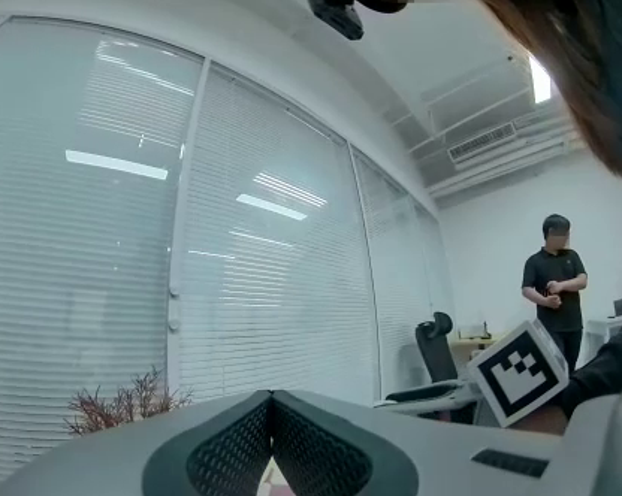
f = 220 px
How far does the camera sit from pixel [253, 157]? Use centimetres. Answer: It's 94.6 centimetres away.
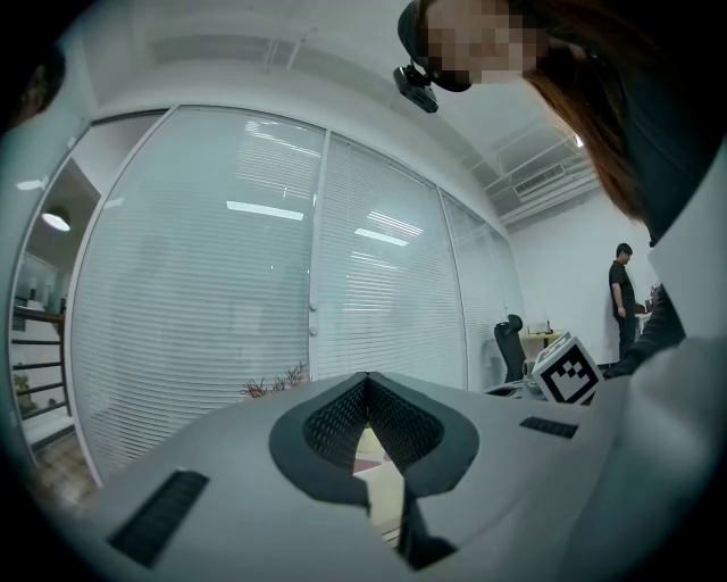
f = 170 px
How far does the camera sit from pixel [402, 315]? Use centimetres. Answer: It's 88.8 centimetres away.
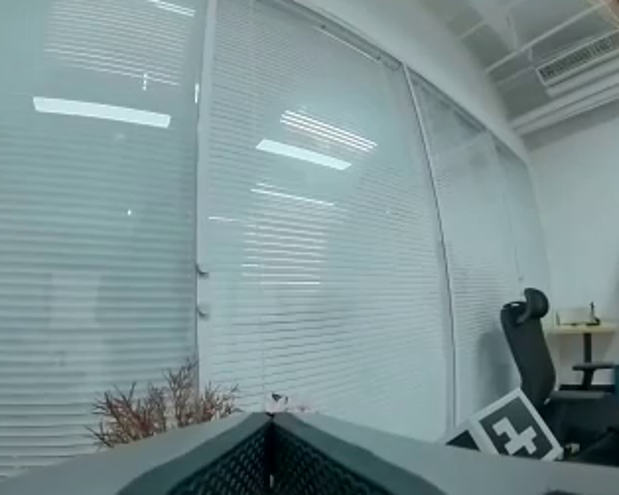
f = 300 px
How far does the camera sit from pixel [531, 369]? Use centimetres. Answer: It's 126.4 centimetres away.
